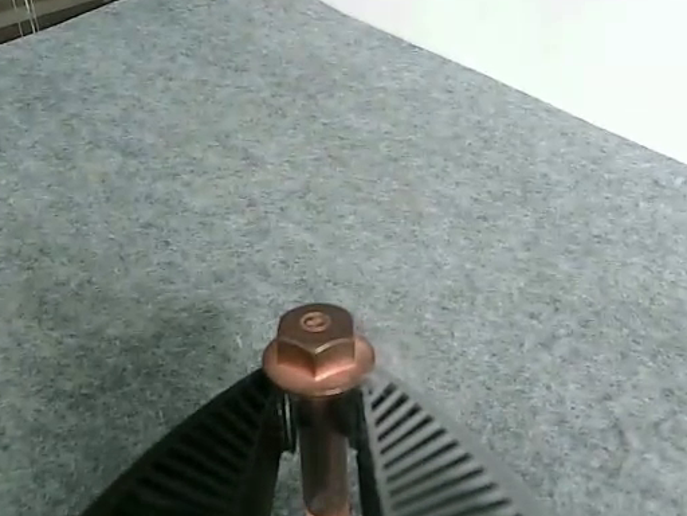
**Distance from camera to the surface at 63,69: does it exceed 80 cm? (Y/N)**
N

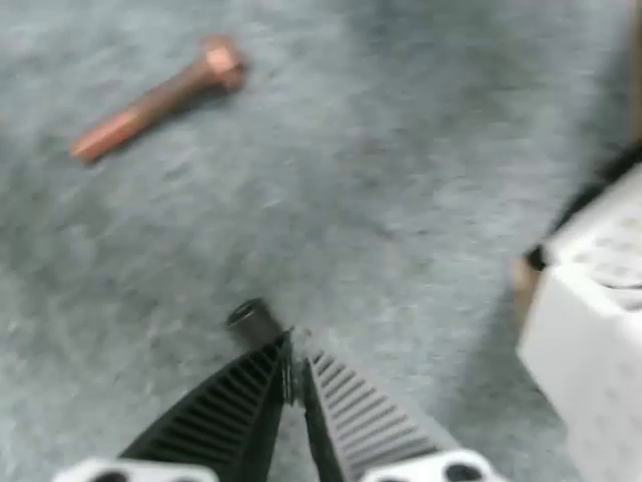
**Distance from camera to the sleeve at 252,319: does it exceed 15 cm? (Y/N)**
Y

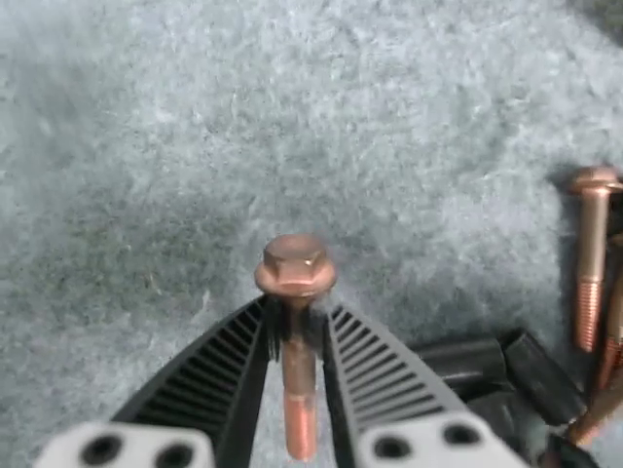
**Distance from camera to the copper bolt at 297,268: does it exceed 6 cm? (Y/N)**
Y

